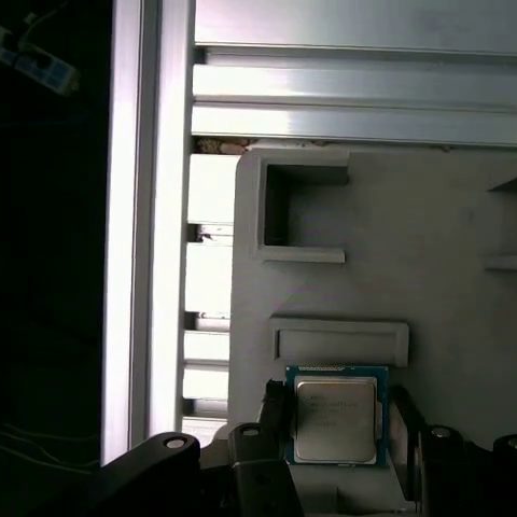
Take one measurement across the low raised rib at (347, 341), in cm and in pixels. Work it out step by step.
True span: about 5.6 cm
Edges: (273, 344), (410, 339)
Span in pixels = sqrt((410 - 273)^2 + (344 - 339)^2) = 137 px
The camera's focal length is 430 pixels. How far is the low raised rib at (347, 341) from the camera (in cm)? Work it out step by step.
Distance from the camera = focal length * true span / span in pixels = 430 * 5.6 / 137 = 17.6 cm
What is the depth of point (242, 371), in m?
0.185
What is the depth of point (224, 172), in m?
0.191
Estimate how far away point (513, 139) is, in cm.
18.7
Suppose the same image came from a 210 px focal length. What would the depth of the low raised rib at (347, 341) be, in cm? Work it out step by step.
Distance from the camera = focal length * true span / span in pixels = 210 * 5.6 / 137 = 8.6 cm
